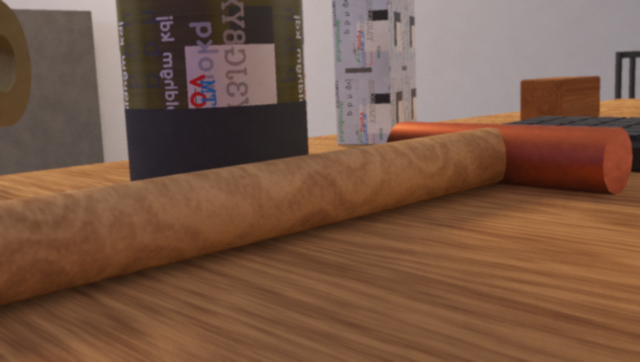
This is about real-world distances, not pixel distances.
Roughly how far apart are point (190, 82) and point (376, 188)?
105mm

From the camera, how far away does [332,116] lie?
3.669 meters

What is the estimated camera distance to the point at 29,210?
0.177m

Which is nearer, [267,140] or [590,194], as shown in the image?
[590,194]

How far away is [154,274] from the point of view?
0.665 ft

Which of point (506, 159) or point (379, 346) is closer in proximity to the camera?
point (379, 346)

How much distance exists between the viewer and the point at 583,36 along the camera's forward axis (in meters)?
3.891

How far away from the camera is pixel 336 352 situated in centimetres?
14.2

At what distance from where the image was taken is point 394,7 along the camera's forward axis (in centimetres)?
51.6

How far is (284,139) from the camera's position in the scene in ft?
1.093

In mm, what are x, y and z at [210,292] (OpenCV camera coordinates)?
(-28, 28, 184)

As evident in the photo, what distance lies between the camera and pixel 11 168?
293.8 cm

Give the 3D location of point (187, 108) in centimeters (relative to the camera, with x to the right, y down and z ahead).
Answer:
(-5.7, -3.1, 31.6)

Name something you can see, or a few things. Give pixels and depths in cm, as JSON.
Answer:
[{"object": "hammer", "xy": [286, 197], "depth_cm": 22.7}]

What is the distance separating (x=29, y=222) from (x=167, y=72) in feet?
0.501

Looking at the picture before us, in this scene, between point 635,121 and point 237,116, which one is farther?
point 635,121

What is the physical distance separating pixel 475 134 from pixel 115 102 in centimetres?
331.8

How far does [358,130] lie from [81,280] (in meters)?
0.349
